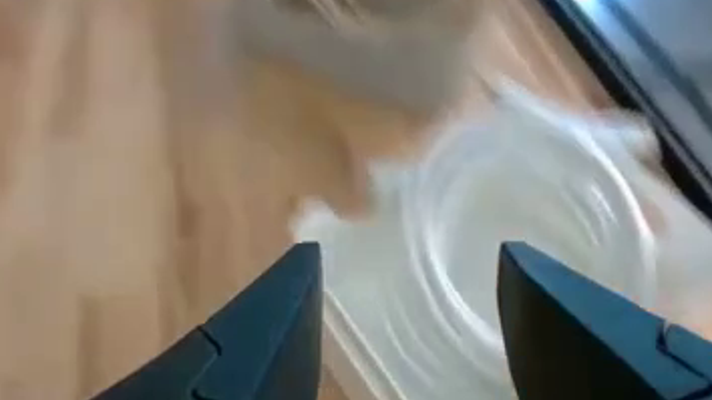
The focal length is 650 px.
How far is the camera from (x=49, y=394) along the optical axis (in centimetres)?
32.5

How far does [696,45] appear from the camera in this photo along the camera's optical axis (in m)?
2.144

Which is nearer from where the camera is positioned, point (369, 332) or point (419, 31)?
point (369, 332)

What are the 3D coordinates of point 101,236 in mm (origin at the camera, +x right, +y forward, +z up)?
(-150, 388, -21)

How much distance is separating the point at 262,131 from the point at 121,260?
134mm

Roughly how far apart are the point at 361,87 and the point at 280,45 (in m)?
0.070

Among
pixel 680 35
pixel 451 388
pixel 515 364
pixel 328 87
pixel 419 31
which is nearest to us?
pixel 515 364

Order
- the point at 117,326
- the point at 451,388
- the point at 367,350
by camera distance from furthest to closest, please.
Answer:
the point at 117,326, the point at 451,388, the point at 367,350

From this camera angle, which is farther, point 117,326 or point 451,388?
point 117,326

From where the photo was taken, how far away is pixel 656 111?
50.6cm

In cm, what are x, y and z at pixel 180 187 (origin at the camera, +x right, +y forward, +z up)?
(-11.2, 41.8, 0.8)

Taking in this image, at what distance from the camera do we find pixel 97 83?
0.473 metres

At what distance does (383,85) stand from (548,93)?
14.3 centimetres

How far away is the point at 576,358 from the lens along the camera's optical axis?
84mm

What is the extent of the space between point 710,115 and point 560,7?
5.139 ft

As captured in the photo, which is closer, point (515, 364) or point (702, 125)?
point (515, 364)

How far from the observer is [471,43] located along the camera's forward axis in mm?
455

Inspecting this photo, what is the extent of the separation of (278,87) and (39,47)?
185mm

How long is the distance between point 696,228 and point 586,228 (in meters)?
0.056

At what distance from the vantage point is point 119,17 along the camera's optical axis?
526 millimetres

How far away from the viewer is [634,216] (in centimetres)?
34.6

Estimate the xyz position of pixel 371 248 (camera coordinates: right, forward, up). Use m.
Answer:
(0.008, 0.343, -0.025)

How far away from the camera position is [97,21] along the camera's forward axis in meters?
0.520
